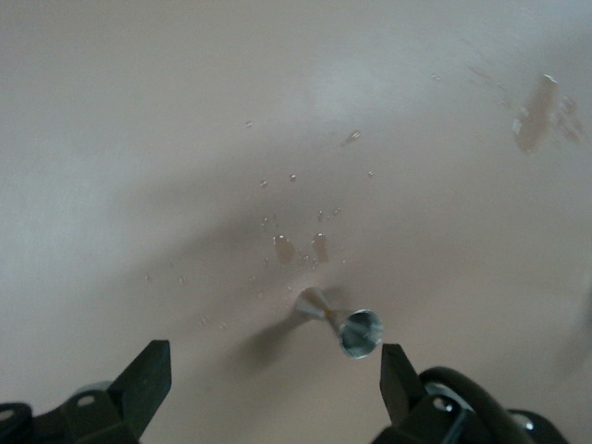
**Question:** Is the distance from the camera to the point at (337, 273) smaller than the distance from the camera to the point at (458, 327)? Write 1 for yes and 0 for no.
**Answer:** 1

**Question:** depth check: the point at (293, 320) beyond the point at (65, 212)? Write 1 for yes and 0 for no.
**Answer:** 1

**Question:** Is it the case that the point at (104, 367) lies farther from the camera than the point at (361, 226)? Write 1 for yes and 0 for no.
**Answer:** 0

